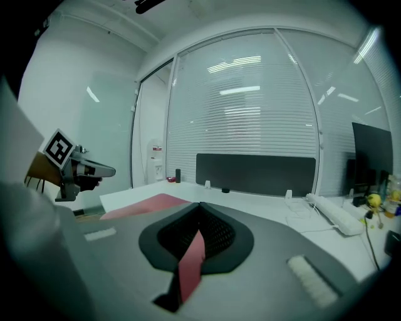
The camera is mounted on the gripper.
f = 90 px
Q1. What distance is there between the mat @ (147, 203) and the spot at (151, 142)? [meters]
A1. 1.928

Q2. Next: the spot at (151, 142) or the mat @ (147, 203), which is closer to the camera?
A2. mat @ (147, 203)

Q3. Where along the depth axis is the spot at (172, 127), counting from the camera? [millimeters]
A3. 888

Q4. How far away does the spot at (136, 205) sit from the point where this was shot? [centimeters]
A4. 35.8

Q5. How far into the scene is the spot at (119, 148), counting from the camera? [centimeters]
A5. 127.9

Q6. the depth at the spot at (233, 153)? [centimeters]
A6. 61.8

